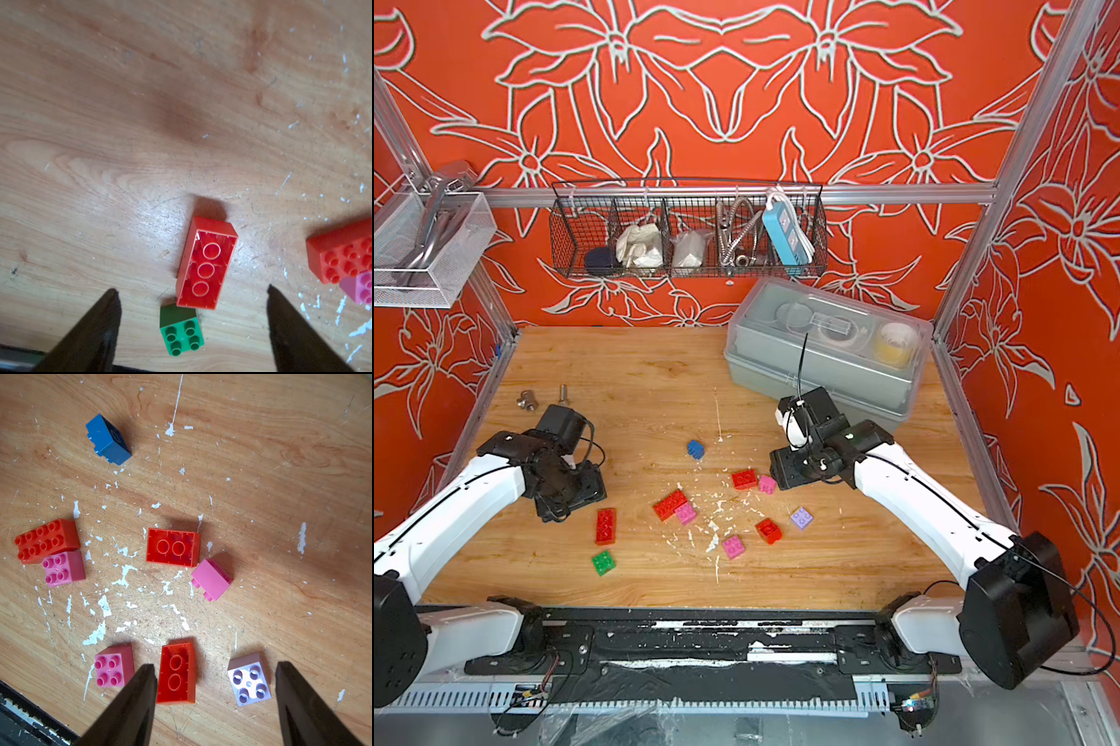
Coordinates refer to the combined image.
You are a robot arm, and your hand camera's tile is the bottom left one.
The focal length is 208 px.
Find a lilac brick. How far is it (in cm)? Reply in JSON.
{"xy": [249, 678], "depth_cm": 18.9}
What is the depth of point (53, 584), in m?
0.230
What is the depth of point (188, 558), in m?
0.204
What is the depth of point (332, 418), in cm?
19.5
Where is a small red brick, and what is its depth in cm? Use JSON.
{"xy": [177, 673], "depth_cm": 20.4}
